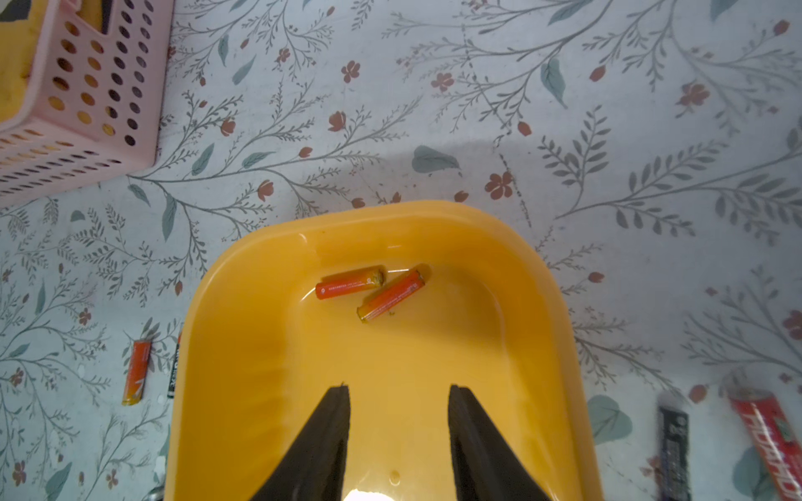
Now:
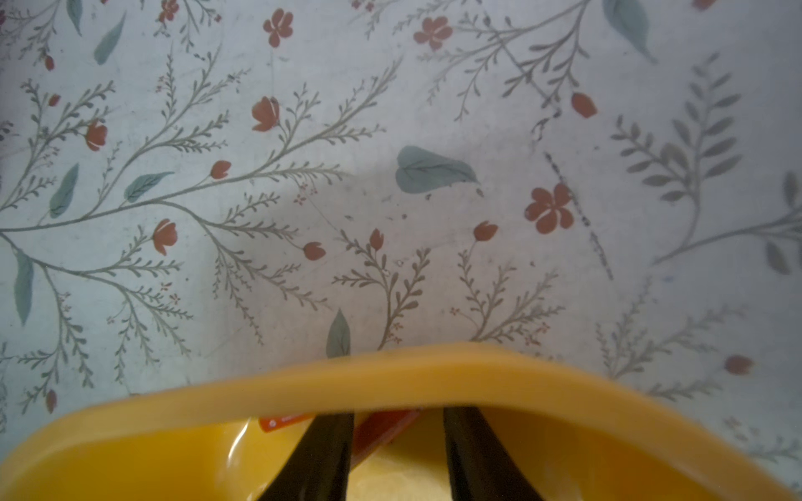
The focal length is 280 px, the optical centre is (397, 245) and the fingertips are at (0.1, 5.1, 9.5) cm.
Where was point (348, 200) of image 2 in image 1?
[382, 174]
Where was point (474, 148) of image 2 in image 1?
[459, 148]
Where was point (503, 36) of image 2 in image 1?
[483, 87]
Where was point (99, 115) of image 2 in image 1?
[231, 114]
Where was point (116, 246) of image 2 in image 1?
[233, 194]
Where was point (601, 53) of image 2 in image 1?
[537, 100]
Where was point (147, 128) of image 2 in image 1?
[261, 125]
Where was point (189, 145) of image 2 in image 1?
[287, 136]
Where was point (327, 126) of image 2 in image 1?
[374, 131]
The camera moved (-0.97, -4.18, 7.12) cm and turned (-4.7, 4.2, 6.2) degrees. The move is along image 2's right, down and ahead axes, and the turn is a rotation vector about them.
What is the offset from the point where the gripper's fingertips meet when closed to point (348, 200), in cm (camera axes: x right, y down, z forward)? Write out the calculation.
In image 1: (382, 174)
Lens distortion: small, but non-square pixels can throw off triangulation
Depth by eye ≈ 11.9 cm
Right of the camera = (x - centre x) · depth / focal length = (348 - 397) · 11.9 / 280 = -2.1 cm
Down from the camera = (y - centre y) · depth / focal length = (200 - 245) · 11.9 / 280 = -1.9 cm
Offset = (right, down, depth) - fingertips = (-2.1, -1.9, 11.9) - (0.1, 5.1, 9.5) = (-2.2, -7.0, 2.4) cm
Would closing now pinch that exact spot? no
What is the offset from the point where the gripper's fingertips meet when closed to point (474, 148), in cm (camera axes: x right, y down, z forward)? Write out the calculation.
In image 1: (459, 148)
Lens distortion: small
With the camera's turn undone = (459, 148) rotated by (4.7, -4.2, -6.2) degrees = (427, 118)
Shift in x = 427 - 474 = -47 px
Pixels from centre = 427 - 397 = 30 px
Depth = (focal length · move right - pixels from centre · move ahead) / shift = (280 · (-0.97) - 30 · 7.12) / (-47) = (-271.6 - 213.6) / (-47) = -485.2 / (-47) = 10.3 cm
Right of the camera ≈ 2.8 cm
Down from the camera ≈ -3.3 cm
Offset = (right, down, depth) - fingertips = (2.8, -3.3, 10.3) - (0.1, 5.1, 9.5) = (2.7, -8.4, 0.8) cm
Would closing now pinch that exact spot? no
